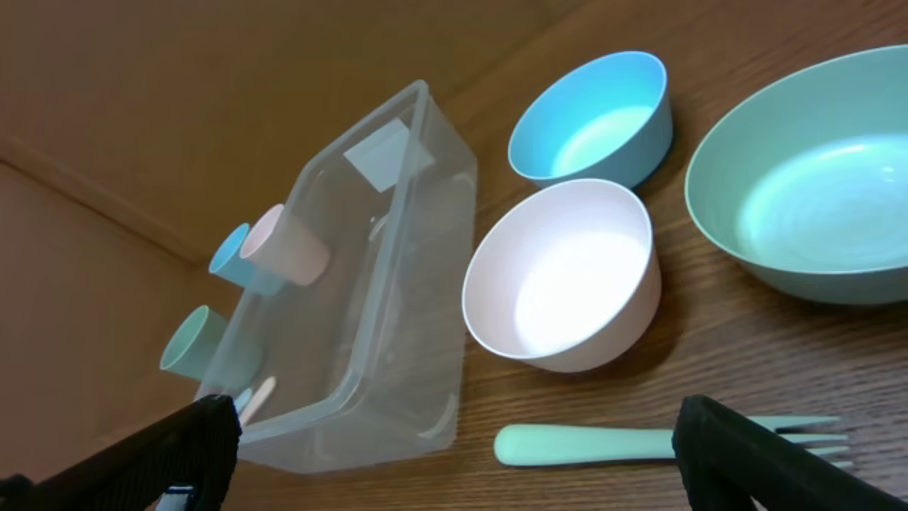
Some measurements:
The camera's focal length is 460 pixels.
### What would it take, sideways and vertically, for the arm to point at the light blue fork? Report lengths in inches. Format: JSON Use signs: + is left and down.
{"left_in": -1.7, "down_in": 4.9}

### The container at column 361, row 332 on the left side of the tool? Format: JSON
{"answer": true}

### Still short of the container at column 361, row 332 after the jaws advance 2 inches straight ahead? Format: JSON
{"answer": true}

